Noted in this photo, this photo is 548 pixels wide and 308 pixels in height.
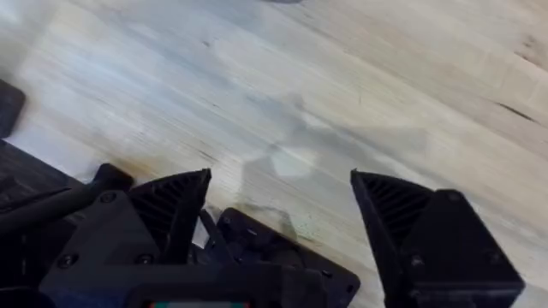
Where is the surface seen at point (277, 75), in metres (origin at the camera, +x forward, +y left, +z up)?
(0.391, 0.000, 0.092)

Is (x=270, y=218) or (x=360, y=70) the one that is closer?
(x=360, y=70)

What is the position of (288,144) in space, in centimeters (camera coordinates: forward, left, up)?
(40.0, -1.3, 0.7)

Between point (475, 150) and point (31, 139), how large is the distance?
0.573 meters

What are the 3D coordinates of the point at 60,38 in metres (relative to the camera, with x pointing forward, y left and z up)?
(0.399, 0.277, 0.143)

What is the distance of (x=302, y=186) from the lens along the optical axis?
40.4 cm

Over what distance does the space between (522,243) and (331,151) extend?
0.270 meters

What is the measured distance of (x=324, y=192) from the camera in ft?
1.325

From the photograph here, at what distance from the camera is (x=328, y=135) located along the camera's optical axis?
396mm

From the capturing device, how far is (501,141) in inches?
15.19

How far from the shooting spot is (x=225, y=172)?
407mm

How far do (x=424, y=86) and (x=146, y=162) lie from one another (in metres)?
0.364

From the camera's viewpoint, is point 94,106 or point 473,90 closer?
point 473,90

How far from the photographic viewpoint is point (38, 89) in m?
0.407

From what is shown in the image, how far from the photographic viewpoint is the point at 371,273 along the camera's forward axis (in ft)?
1.354

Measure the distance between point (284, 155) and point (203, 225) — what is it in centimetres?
14.1

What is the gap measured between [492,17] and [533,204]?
0.236 meters

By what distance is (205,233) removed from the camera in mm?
419

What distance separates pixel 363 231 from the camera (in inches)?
16.02
